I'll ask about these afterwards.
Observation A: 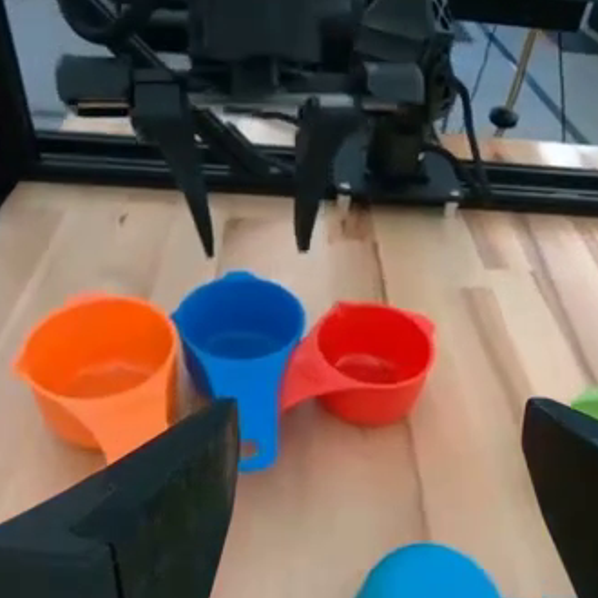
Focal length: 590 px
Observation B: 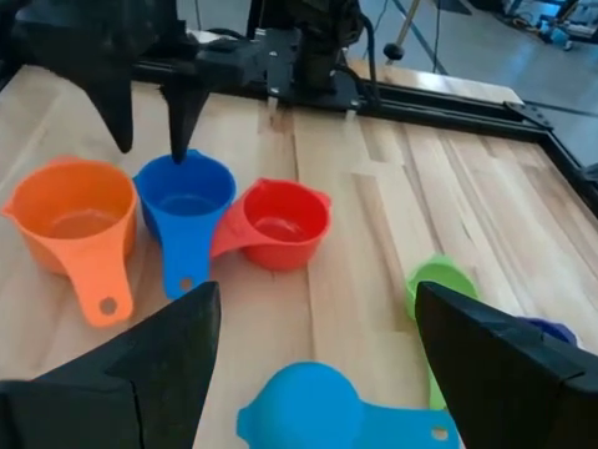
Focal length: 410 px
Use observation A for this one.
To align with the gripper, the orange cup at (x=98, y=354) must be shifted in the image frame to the right.
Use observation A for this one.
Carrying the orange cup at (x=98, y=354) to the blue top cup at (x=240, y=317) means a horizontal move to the right in the frame.
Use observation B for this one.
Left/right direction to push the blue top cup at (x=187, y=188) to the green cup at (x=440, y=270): right.
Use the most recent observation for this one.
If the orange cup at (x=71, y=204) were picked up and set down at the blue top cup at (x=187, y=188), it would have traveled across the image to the right.
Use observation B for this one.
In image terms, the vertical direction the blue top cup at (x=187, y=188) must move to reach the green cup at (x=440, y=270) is down.
